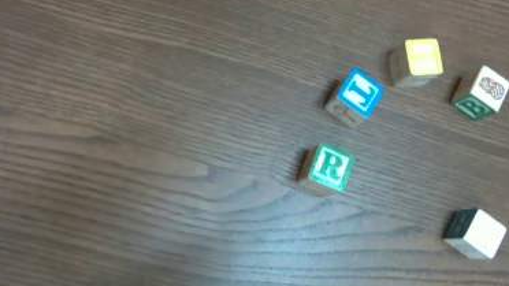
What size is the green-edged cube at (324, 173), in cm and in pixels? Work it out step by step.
Actual span ≈ 3.7 cm
Opposite edges: (318, 194), (333, 148)
Apparent span = √((333 - 318)² + (194 - 148)²) = 48 px
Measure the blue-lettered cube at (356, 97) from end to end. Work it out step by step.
Actual span ≈ 4.0 cm
Opposite edges: (340, 120), (371, 78)
Apparent span = √((371 - 340)² + (120 - 78)²) = 52 px
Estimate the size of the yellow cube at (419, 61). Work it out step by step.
Actual span ≈ 4.1 cm
Opposite edges: (390, 67), (441, 58)
Apparent span = √((441 - 390)² + (67 - 58)²) = 52 px
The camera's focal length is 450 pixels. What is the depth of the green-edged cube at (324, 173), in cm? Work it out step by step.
Distance = focal length · actual span / apparent span = 450 · 3.7 / 48 = 34.7 cm
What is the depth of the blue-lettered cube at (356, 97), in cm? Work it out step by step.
Distance = focal length · actual span / apparent span = 450 · 4.0 / 52 = 34.6 cm
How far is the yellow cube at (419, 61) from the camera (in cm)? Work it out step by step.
Distance = focal length · actual span / apparent span = 450 · 4.1 / 52 = 35.5 cm
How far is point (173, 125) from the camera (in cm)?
34.3
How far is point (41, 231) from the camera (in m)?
0.314
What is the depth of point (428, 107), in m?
0.393
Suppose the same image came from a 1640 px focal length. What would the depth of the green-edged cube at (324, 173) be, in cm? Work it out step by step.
Distance = focal length · actual span / apparent span = 1640 · 3.7 / 48 = 126.4 cm
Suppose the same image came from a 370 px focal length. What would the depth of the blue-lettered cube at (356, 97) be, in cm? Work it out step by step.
Distance = focal length · actual span / apparent span = 370 · 4.0 / 52 = 28.5 cm
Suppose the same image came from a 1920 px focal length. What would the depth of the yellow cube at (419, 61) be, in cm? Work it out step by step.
Distance = focal length · actual span / apparent span = 1920 · 4.1 / 52 = 151.4 cm
